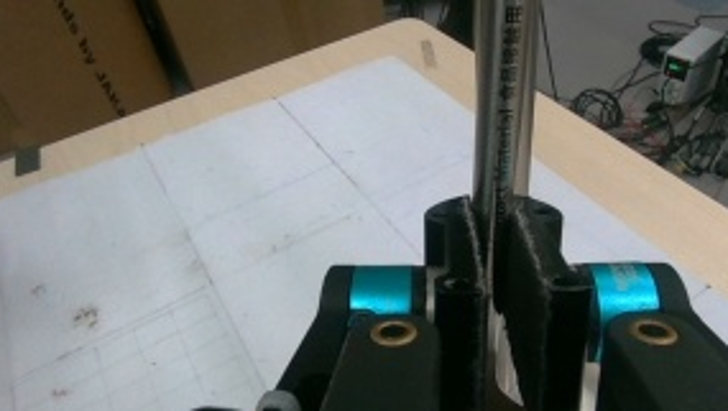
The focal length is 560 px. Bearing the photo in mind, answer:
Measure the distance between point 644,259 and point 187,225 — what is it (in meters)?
0.330

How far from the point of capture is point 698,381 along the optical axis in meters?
0.054

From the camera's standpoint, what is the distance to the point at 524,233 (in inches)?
3.48

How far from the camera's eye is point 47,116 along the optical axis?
1380mm

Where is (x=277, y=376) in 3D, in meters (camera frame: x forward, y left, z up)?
(0.326, 0.049, -0.099)

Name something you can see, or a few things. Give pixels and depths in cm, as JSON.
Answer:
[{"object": "handle", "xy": [509, 44], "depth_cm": 8.5}]

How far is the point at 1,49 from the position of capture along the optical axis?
1258mm

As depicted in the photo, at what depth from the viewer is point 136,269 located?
0.411 metres

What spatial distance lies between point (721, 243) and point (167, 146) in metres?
0.462

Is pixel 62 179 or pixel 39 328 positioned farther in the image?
pixel 62 179

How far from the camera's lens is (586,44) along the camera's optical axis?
2001 mm

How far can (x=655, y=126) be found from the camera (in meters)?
1.571

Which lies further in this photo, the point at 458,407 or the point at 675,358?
the point at 458,407

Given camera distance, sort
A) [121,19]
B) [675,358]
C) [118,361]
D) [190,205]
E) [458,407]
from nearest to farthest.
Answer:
[675,358]
[458,407]
[118,361]
[190,205]
[121,19]

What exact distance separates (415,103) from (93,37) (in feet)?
4.168

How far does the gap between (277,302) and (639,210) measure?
0.273m

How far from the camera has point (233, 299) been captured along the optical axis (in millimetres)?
375

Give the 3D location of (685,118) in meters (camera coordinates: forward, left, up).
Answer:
(1.554, -0.956, 0.260)
